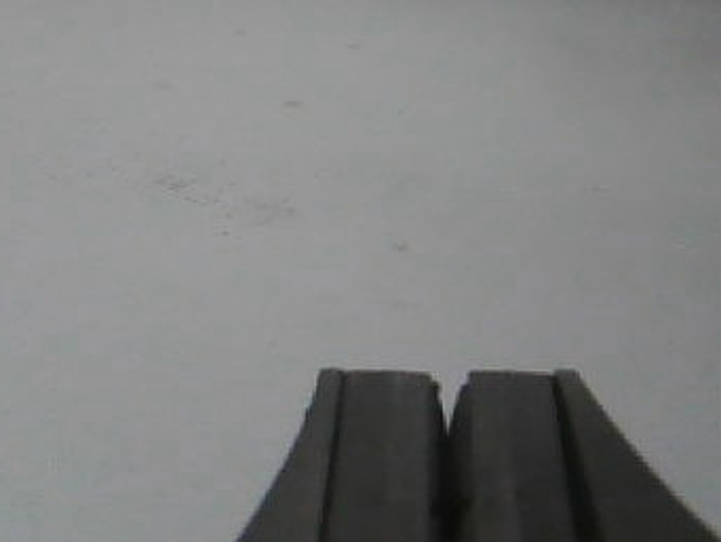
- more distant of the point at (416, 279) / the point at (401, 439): the point at (416, 279)
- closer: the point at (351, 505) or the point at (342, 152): the point at (351, 505)
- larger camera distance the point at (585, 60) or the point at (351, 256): the point at (585, 60)
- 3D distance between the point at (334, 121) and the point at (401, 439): 2.37 m
